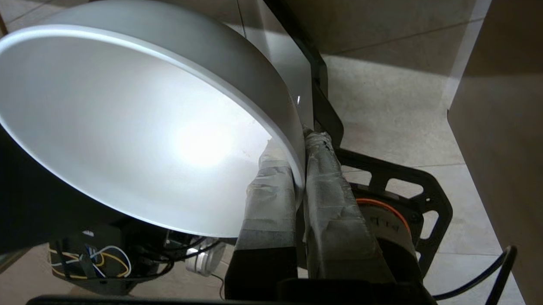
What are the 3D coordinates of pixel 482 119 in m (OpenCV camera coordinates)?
(0.339, -0.053, 0.440)

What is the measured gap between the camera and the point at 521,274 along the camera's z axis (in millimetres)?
293

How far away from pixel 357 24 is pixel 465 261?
0.776 meters

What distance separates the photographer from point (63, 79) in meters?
0.115

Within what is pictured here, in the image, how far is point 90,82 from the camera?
0.124 meters

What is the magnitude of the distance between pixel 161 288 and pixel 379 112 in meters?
1.536

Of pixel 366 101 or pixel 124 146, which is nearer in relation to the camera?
pixel 124 146

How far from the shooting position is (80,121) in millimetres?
133

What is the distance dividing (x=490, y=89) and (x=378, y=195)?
29.9 cm

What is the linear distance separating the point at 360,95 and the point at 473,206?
0.446m

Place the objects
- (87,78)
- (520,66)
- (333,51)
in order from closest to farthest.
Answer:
1. (87,78)
2. (520,66)
3. (333,51)

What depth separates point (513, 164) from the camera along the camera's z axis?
34.0cm

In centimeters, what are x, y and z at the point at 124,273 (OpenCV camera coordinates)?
(-23.9, 19.6, 45.1)

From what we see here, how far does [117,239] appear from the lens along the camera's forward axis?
429 mm

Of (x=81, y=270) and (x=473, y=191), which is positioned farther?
(x=473, y=191)

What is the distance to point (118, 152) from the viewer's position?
155 mm

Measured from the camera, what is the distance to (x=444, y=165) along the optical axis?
0.719 metres

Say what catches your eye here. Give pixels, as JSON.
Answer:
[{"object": "dish", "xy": [125, 126]}]
